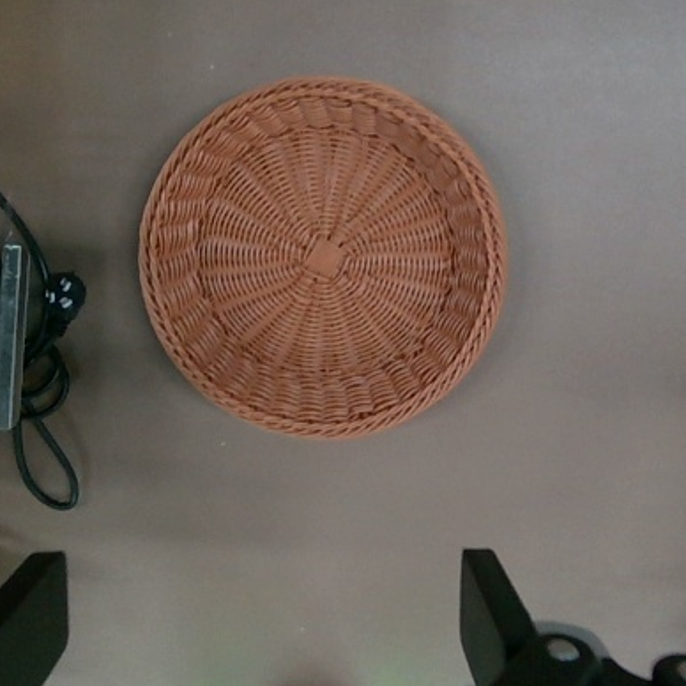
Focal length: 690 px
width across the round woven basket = 11.4 in
